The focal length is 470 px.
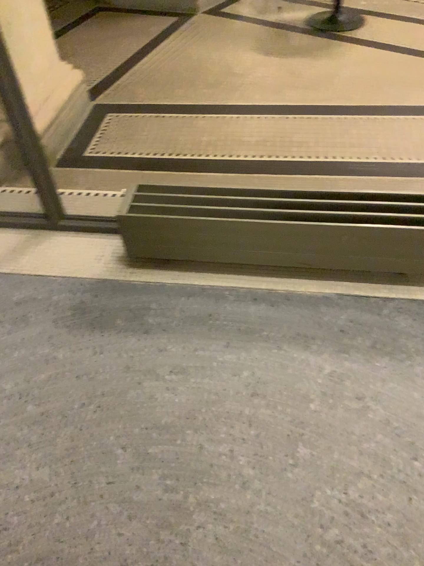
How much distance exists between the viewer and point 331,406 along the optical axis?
4.67 ft

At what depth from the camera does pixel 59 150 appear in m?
2.58

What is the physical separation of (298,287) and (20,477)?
3.64 feet

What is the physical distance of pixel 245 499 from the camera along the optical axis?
49.3 inches

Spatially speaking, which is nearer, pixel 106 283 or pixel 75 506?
pixel 75 506

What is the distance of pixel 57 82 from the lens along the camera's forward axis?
8.93 feet

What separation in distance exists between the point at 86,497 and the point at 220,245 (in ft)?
3.00

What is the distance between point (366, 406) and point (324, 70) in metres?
2.46

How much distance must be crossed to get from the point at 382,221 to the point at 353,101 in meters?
1.52

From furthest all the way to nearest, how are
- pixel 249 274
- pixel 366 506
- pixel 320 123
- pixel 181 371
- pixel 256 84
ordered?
pixel 256 84
pixel 320 123
pixel 249 274
pixel 181 371
pixel 366 506

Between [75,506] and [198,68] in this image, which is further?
[198,68]

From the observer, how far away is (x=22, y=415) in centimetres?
146

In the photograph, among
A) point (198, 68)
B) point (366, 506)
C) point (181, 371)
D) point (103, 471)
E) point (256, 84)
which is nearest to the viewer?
point (366, 506)

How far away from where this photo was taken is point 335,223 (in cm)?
160

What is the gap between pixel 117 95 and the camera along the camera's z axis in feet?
10.0

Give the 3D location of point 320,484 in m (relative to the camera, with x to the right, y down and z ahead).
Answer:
(0.30, 0.56, 1.27)

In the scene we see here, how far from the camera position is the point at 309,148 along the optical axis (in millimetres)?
2465

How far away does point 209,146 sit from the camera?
256 centimetres

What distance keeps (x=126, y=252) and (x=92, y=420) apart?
661 mm

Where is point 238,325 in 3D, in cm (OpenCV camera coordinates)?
(10, 17, 166)

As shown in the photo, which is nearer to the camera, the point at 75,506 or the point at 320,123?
the point at 75,506

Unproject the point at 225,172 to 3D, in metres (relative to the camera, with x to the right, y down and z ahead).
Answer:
(0.07, -0.51, 2.29)

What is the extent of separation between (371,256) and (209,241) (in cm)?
58
